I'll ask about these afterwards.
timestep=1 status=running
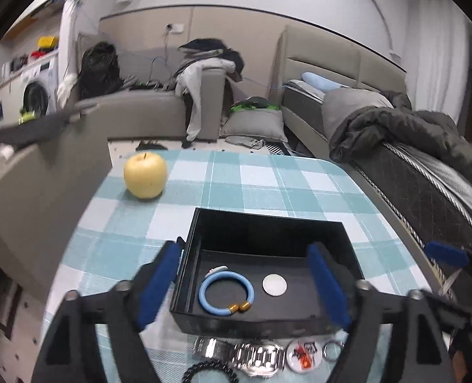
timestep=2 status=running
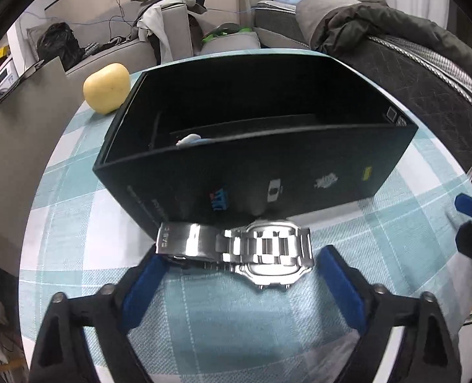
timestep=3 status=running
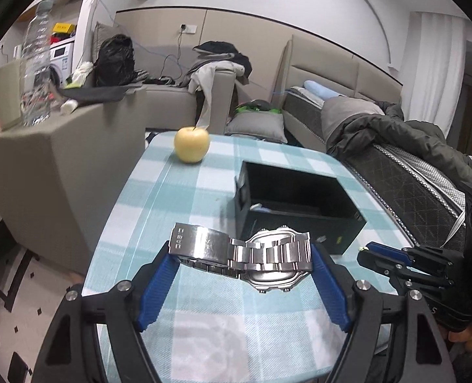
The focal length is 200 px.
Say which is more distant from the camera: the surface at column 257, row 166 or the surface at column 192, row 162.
surface at column 192, row 162
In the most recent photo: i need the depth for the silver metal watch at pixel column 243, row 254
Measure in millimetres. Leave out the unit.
109
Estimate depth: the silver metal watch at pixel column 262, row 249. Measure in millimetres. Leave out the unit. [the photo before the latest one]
103
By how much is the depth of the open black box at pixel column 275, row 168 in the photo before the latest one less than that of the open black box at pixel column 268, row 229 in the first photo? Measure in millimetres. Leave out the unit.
134
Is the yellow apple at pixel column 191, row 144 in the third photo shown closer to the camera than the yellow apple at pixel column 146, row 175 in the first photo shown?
no
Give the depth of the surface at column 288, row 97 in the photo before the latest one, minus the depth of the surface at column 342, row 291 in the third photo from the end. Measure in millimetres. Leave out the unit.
111
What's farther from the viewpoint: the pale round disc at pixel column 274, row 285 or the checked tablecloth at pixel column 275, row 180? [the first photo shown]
checked tablecloth
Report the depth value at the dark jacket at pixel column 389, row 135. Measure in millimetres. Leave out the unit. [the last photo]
626
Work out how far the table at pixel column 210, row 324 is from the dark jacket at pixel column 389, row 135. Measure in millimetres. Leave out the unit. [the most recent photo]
882
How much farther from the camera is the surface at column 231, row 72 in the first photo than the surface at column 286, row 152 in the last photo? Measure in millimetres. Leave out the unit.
608
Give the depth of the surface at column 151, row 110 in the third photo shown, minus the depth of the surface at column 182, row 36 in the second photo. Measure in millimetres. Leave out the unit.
316
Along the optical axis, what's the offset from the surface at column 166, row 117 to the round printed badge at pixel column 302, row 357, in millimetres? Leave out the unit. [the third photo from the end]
-1030
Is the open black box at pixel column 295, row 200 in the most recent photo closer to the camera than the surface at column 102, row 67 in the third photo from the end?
yes
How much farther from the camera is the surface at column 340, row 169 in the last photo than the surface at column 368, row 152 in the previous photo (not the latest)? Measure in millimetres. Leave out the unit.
482
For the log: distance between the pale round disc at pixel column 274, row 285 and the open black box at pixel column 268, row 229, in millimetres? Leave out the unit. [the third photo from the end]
68
